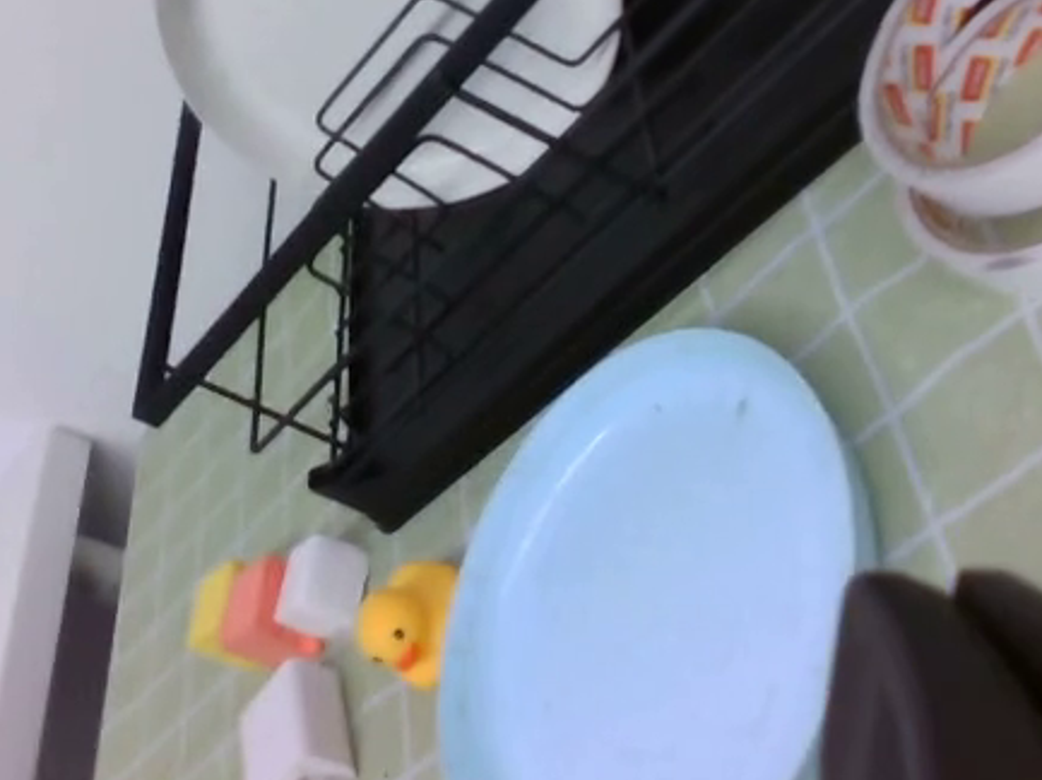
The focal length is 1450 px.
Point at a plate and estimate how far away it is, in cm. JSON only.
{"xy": [670, 540], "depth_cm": 48.6}
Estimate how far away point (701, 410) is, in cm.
49.9
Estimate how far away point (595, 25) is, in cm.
58.3
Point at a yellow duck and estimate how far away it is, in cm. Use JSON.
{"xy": [403, 619], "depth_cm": 54.5}
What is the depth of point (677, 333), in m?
0.503
